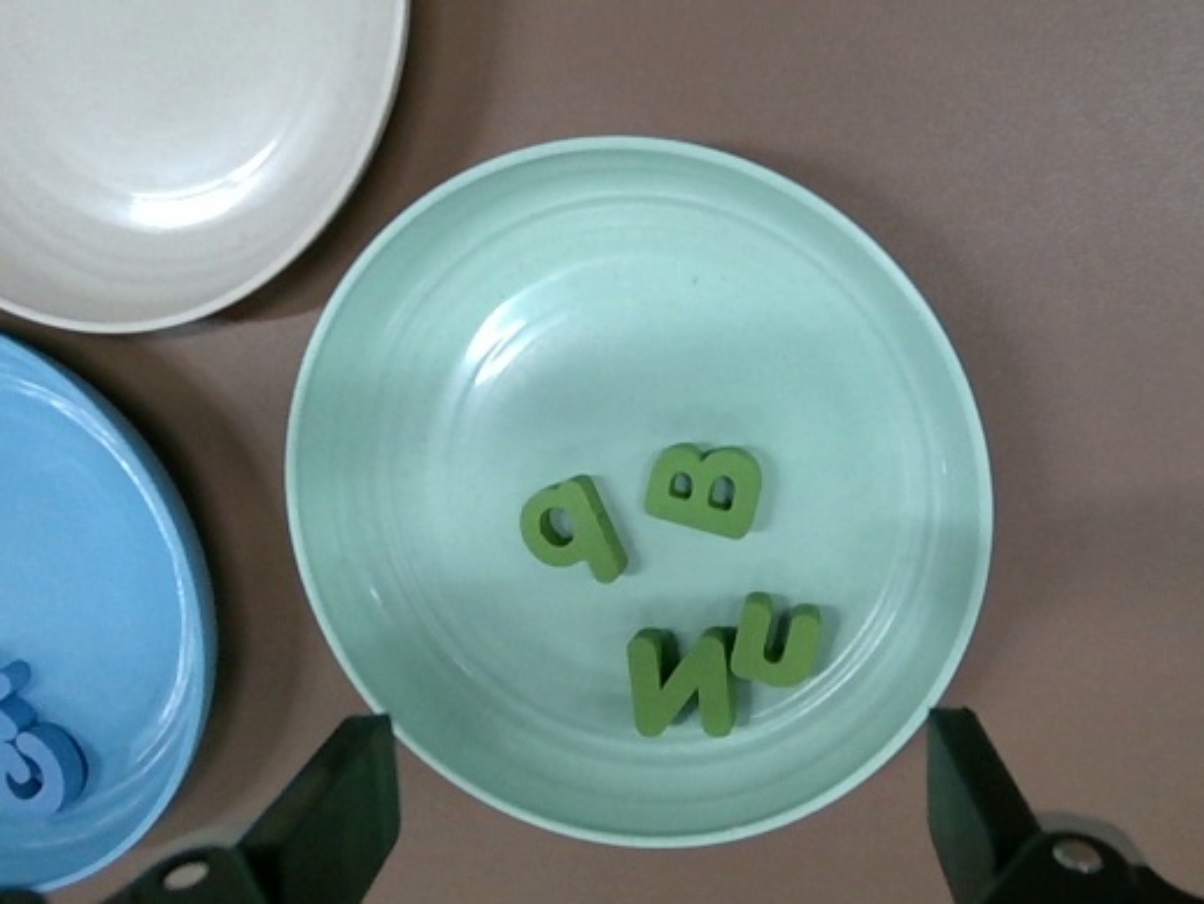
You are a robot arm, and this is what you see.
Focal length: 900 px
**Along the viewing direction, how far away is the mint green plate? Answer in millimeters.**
approximately 259 millimeters

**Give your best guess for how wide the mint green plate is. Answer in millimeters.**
approximately 195 millimeters

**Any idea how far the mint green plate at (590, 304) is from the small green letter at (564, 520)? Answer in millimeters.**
approximately 65 millimeters

